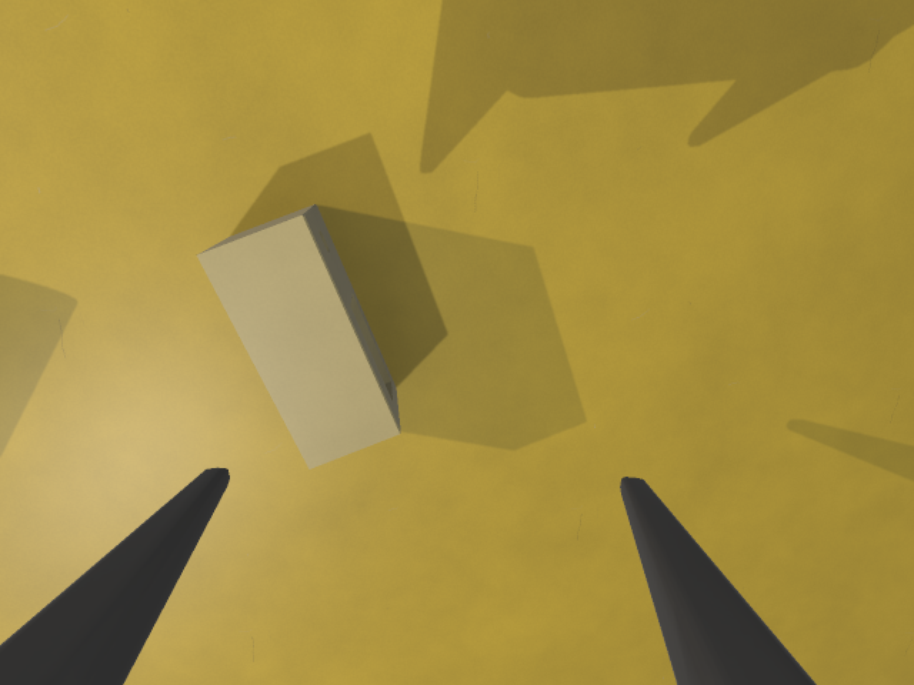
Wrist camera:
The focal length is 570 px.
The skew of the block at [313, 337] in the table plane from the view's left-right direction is 70 deg.
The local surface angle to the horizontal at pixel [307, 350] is 0 deg.
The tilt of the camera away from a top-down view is 20 deg.
